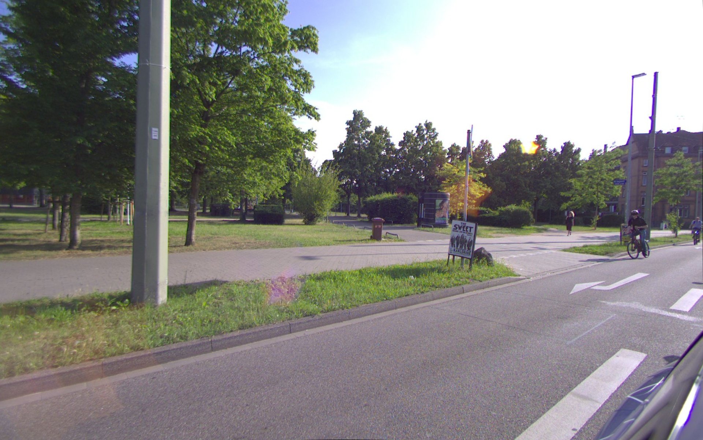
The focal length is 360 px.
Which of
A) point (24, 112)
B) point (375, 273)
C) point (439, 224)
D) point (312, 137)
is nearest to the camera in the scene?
point (375, 273)

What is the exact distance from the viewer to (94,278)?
245 inches

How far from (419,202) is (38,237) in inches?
924

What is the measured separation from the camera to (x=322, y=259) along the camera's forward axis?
30.9ft

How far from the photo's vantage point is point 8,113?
30.2ft

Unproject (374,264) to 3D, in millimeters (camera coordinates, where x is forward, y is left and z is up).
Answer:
(8654, -657, -1116)

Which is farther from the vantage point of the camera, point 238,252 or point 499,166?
point 499,166

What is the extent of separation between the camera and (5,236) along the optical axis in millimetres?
12311

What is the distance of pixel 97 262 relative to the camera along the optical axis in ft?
24.8

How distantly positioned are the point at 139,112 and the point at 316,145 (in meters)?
8.83

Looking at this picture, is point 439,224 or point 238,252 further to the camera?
point 439,224

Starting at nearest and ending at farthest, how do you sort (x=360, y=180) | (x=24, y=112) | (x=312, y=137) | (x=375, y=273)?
1. (x=375, y=273)
2. (x=24, y=112)
3. (x=312, y=137)
4. (x=360, y=180)

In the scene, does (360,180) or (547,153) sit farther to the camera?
(547,153)

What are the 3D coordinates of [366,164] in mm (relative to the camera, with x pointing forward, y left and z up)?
(51032, -2804, 6892)

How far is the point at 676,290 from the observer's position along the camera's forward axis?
7.49 metres

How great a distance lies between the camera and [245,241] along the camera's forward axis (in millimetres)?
12781

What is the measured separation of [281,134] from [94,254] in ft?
19.6

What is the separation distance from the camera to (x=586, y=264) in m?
11.4

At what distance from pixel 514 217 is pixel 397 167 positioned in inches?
879

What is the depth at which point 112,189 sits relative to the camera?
35244 millimetres

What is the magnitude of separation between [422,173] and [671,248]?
3339cm

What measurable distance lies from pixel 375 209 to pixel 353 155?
44.1ft

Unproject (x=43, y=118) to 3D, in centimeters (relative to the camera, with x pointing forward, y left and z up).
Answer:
(844, 704, 218)
